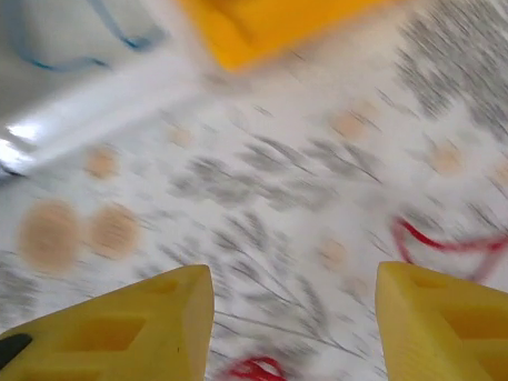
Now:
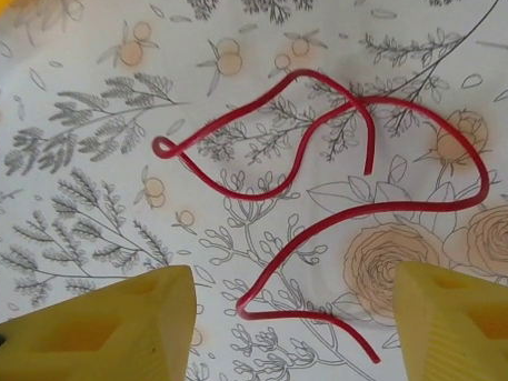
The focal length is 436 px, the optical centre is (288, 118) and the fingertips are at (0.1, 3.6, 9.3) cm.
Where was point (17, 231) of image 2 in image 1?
[163, 251]
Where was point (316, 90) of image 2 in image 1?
out of view
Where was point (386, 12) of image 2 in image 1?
out of view
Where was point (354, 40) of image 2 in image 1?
out of view
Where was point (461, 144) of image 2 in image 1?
out of view
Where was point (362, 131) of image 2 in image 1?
out of view
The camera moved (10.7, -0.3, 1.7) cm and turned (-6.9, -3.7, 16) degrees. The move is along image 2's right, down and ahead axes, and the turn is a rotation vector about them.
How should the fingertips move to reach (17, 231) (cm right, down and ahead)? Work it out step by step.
In image 1: (163, 251)
Lens distortion: small
Corrected for the turn = (163, 251) rotated by (6.9, 3.7, -16) degrees = (228, 218)
Parallax in x = 228 - 17 = 211 px
Pixels from centre = 228 - 288 = -60 px
Depth = (focal length * move right - pixels from centre * move ahead) / parallax = (436 * 10.7 - (-60) * 1.7) / 211 = (4665.2 - (-102)) / 211 = 4767.2 / 211 = 22.6 cm
Right of the camera ≈ -14.3 cm
Down from the camera ≈ 6.0 cm
From the fingertips = (right, down, depth) - fingertips = (-14.3, 6.0, 22.6) - (0.1, 3.6, 9.3) = (-14.4, 2.4, 13.3) cm
Between the fingers? no
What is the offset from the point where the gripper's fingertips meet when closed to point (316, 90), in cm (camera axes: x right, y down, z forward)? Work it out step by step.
In image 1: out of view, so can't triangulate
Depth by eye ≈ 16.7 cm
Right of the camera = (x - centre x) * depth / focal length = (316 - 288) * 16.7 / 436 = 1.1 cm
Down from the camera = (y - centre y) * depth / focal length = (90 - 118) * 16.7 / 436 = -1.1 cm
From the fingertips = (right, down, depth) - fingertips = (1.1, -1.1, 16.7) - (0.1, 3.6, 9.3) = (1.0, -4.7, 7.4) cm
Between the fingers? no
